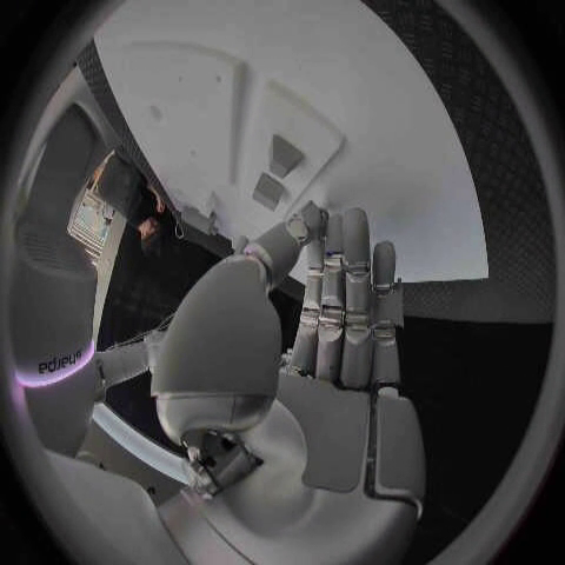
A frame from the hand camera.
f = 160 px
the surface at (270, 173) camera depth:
0.115 m
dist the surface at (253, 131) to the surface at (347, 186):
0.074 m
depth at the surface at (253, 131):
0.089 m
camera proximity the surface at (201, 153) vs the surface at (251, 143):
The surface at (251, 143)
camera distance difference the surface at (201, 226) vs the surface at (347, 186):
0.146 m
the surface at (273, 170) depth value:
0.088 m
